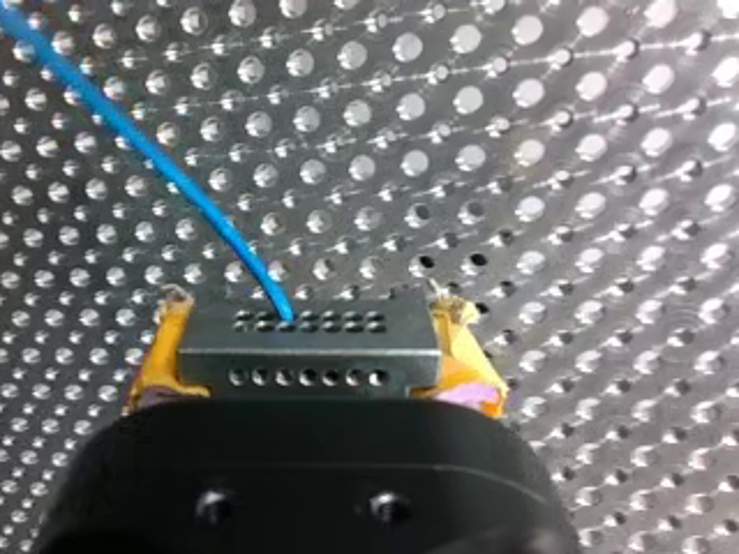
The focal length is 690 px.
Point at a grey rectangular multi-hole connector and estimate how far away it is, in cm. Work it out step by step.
Location: (354, 349)
Edges: (181, 355), (435, 342)
Span in pixels = √((435 − 181)² + (355 − 342)²) = 254 px
Real span ≈ 4.1 cm
Depth = focal length × real span / span in pixels = 690 × 4.1 / 254 = 11.1 cm
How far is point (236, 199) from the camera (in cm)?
29.1
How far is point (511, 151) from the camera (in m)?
0.25
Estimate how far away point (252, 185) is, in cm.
28.6
